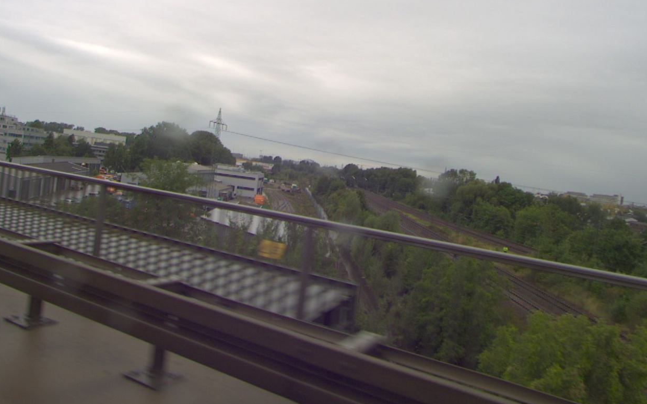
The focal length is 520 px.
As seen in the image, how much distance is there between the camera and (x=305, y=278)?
27.3 m

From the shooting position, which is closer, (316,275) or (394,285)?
(316,275)

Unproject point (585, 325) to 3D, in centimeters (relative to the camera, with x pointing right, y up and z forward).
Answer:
(1394, -635, 2883)

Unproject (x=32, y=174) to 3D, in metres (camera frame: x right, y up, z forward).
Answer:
(-3.11, 0.28, 5.31)

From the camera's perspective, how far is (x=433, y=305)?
49508 millimetres

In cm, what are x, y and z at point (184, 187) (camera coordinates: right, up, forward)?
(-1054, 108, 3832)

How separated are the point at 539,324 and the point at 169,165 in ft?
86.5

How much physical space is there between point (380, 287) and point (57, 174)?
212 ft

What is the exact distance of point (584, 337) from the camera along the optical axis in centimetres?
2876

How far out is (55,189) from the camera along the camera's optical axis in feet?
17.1

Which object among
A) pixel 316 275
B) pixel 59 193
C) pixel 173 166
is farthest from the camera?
pixel 173 166

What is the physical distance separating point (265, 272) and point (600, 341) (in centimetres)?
1829

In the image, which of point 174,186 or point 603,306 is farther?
point 603,306

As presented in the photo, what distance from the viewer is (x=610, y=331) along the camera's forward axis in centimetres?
2775

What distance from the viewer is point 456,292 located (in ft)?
157

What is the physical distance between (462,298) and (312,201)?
22.7m

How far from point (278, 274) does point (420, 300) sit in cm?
2683

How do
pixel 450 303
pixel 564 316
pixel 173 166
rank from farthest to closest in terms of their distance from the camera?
1. pixel 450 303
2. pixel 173 166
3. pixel 564 316

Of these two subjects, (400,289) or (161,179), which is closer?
(161,179)

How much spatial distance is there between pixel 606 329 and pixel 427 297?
21.0m

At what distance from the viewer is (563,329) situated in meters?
32.6

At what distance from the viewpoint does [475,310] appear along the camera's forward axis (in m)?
45.8

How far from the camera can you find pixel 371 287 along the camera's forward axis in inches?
3080
